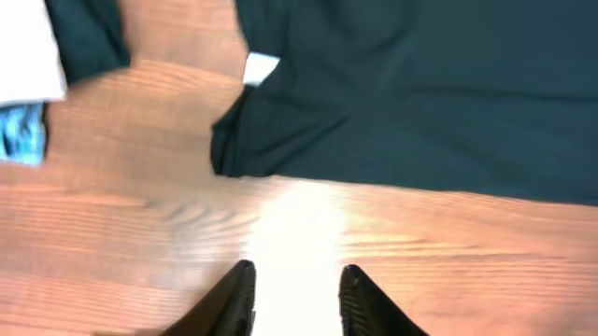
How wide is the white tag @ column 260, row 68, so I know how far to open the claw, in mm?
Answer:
30
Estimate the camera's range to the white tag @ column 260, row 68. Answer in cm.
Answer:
33.6
